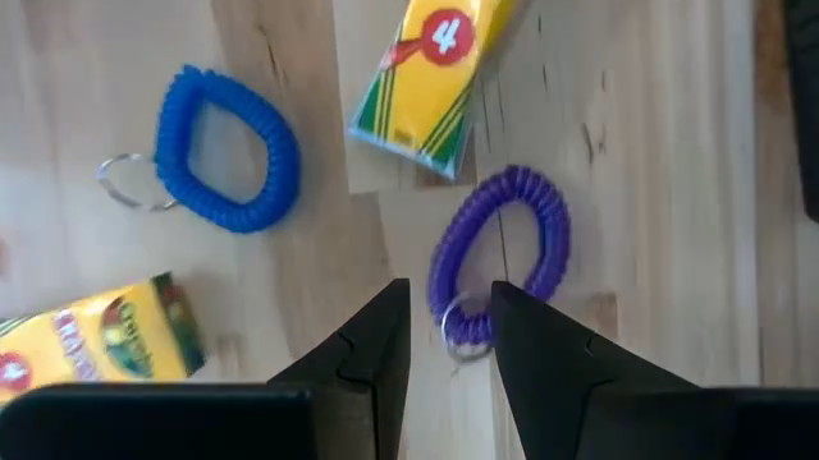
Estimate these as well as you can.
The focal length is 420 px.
Q: Compute the norm of the vector from the blue coil at (200,87) to the yellow Crayola crayon packet at (120,337). Measure in cm. Tell me briefly.
A: Approximately 9.0 cm.
Q: What's the grasp width for the blue coil at (200,87) in cm? Tell me briefly.
A: About 5.3 cm.
Q: So how far away from us is the blue coil at (200,87) in this picture in cm? Answer in a sentence.
A: The depth is 13.9 cm.
